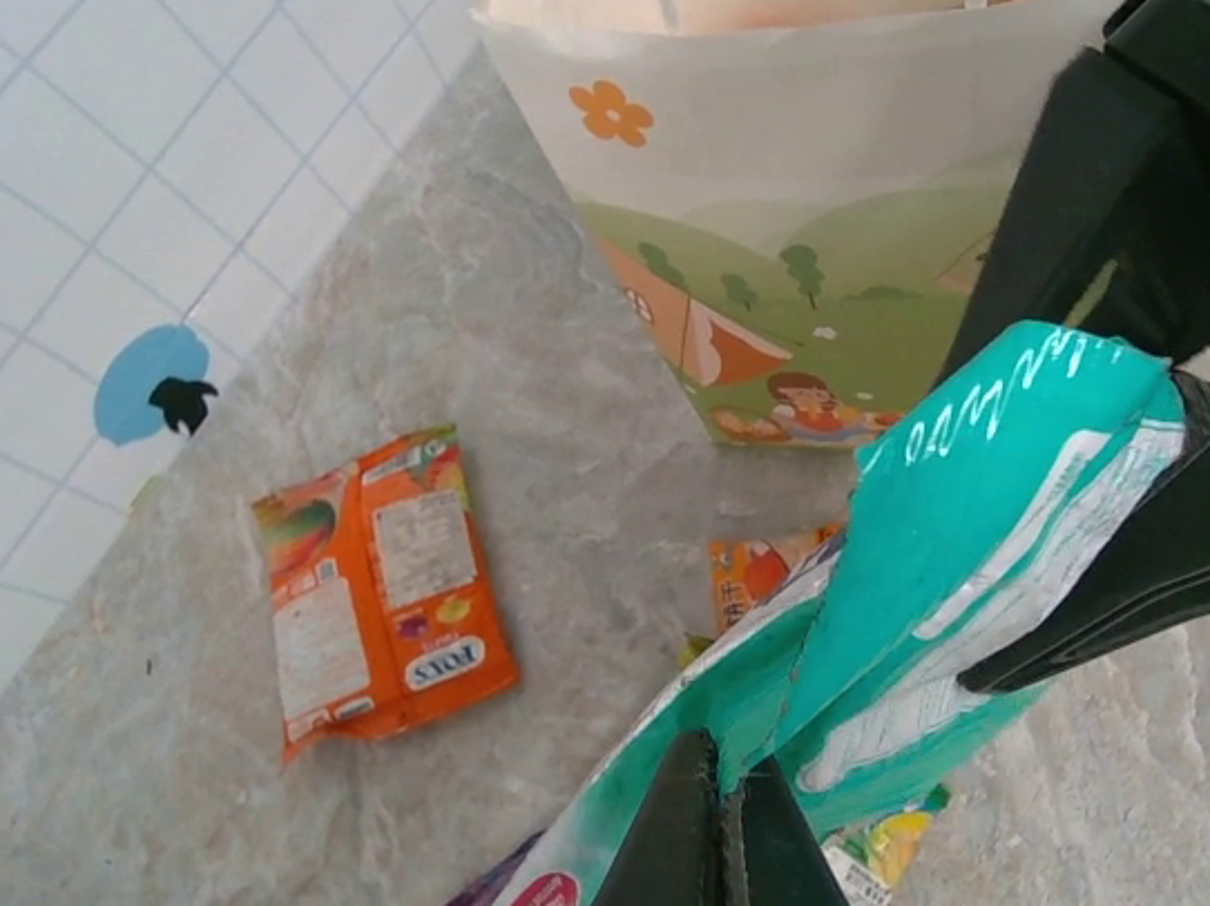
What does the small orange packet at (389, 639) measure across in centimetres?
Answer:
12.4 cm wide.
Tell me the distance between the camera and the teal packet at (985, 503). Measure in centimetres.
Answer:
8.6 cm from the camera.
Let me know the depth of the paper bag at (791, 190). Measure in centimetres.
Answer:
25.9 cm.
